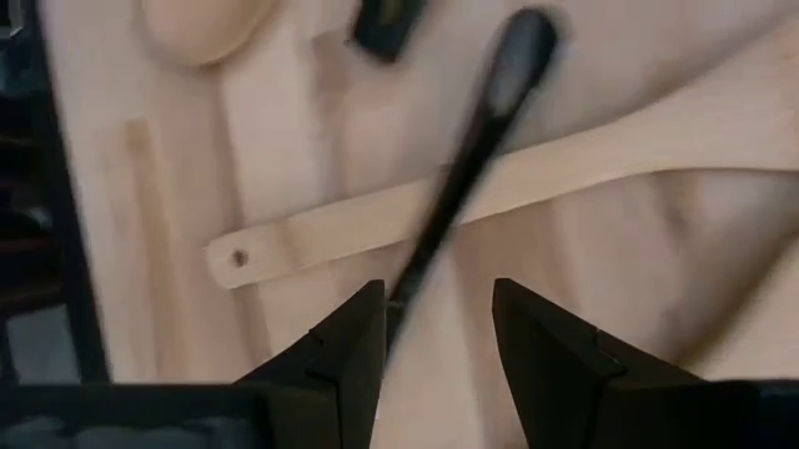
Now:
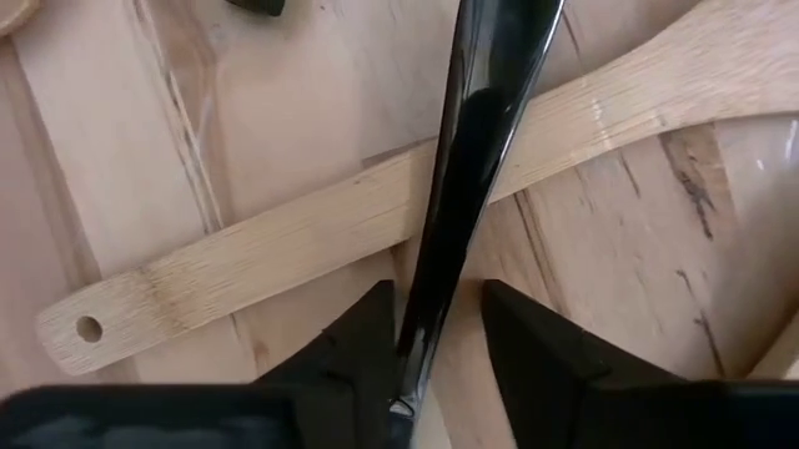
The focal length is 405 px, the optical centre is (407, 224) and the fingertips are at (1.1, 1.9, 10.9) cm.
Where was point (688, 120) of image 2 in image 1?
[675, 165]
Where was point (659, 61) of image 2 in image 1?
[654, 123]
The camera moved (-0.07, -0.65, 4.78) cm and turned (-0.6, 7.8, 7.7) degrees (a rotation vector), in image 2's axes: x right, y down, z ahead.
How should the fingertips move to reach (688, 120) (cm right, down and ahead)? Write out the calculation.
Same point in image 1: (675, 165)
Lens distortion: small
Without the rotation = (675, 165) rotated by (0.6, -7.8, -7.7) degrees = (593, 136)
Disparity in x = 593 - 688 = -95 px
Pixels from centre = 593 - 407 = 186 px
Depth = (focal length × move right - pixels from centre × move ahead) / disparity = (405 × (-0.07) - 186 × 4.78) / (-95) = (-28.35 - 889.08) / (-95) = -917.43 / (-95) = 9.7 cm
Right of the camera = (x - centre x) × depth / focal length = (688 - 407) × 9.7 / 405 = 6.7 cm
Down from the camera = (y - centre y) × depth / focal length = (120 - 224) × 9.7 / 405 = -2.5 cm
From the fingertips = (right, down, depth) - fingertips = (6.7, -2.5, 9.7) - (1.1, 1.9, 10.9) = (5.6, -4.4, -1.2) cm
Between the fingers? no
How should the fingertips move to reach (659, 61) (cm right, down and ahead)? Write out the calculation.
Same point in image 1: (654, 123)
Lens distortion: small
Without the rotation = (654, 123) rotated by (0.6, -7.8, -7.7) degrees = (570, 99)
Disparity in x = 570 - 659 = -89 px
Pixels from centre = 570 - 407 = 163 px
Depth = (focal length × move right - pixels from centre × move ahead) / disparity = (405 × (-0.07) - 163 × 4.78) / (-89) = (-28.35 - 779.14) / (-89) = -807.49 / (-89) = 9.1 cm
Right of the camera = (x - centre x) × depth / focal length = (659 - 407) × 9.1 / 405 = 5.7 cm
Down from the camera = (y - centre y) × depth / focal length = (61 - 224) × 9.1 / 405 = -3.7 cm
From the fingertips = (right, down, depth) - fingertips = (5.7, -3.7, 9.1) - (1.1, 1.9, 10.9) = (4.6, -5.6, -1.8) cm
Between the fingers? no
